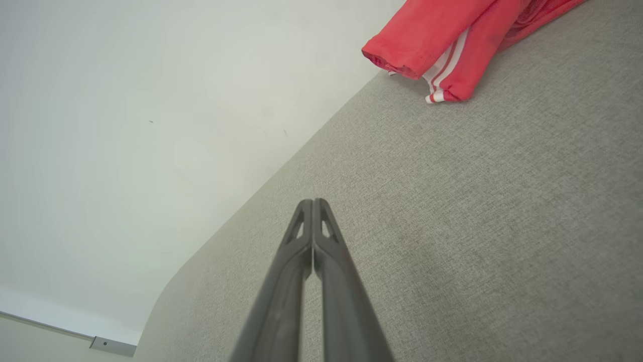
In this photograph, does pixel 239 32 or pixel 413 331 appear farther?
pixel 239 32

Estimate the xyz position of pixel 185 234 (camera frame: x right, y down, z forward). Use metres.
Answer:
(-0.418, 0.167, 0.758)

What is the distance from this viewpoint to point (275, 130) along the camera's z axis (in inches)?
23.61

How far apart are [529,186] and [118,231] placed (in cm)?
95.1

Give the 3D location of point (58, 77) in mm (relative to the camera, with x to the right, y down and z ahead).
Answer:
(-542, -213, 481)

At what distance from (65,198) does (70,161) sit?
0.448 feet

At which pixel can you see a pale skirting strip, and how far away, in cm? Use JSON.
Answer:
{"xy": [50, 314], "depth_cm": 89.2}

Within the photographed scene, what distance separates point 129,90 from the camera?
51.7 cm

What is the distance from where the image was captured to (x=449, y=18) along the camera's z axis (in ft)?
0.67

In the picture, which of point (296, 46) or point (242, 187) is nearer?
point (296, 46)

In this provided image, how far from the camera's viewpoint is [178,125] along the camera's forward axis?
56.8cm

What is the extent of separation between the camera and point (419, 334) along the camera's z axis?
0.14 m

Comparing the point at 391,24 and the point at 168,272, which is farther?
the point at 168,272

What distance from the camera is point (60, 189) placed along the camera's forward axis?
0.63 m

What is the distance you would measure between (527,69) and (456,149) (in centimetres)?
8.3

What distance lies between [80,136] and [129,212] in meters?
0.24

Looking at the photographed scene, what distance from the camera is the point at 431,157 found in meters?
0.20

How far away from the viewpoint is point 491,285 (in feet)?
0.43
